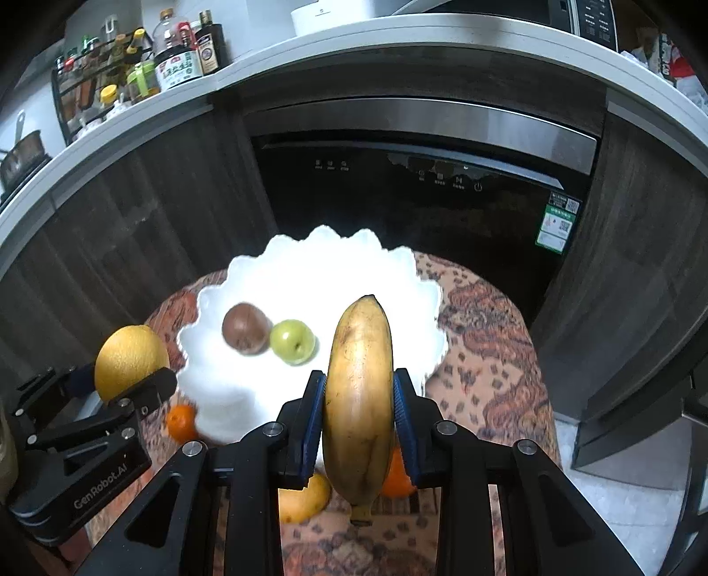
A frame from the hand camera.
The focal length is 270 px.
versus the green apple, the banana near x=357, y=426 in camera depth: closer
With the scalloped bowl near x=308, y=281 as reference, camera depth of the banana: closer.
